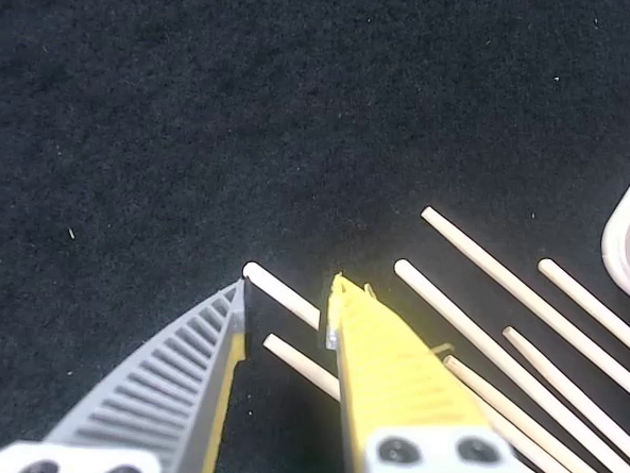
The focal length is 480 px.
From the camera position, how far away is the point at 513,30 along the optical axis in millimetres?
199

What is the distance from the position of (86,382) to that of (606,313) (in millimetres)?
180

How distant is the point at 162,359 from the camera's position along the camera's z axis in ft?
0.32

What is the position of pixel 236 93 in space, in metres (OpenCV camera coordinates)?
(-0.029, -0.052, 0.174)

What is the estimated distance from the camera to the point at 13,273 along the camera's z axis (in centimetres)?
15.0

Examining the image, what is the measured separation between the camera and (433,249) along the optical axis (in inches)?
6.94

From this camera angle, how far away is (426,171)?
7.14 inches

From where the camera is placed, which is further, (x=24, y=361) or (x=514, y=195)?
(x=514, y=195)

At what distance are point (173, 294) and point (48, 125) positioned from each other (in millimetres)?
71

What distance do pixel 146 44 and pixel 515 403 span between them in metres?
0.18

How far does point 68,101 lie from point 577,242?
0.628 feet

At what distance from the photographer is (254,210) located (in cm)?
16.7

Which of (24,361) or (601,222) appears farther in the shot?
(601,222)

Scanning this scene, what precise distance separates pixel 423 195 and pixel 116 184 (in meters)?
0.11

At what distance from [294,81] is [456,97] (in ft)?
0.21

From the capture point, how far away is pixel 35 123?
6.28 inches

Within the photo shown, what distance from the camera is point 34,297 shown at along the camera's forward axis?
0.493ft

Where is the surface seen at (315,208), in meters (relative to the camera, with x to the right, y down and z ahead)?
(0.000, -0.010, 0.171)

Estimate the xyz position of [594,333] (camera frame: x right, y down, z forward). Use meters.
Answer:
(0.102, 0.035, 0.181)

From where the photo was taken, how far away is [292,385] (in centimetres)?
15.9
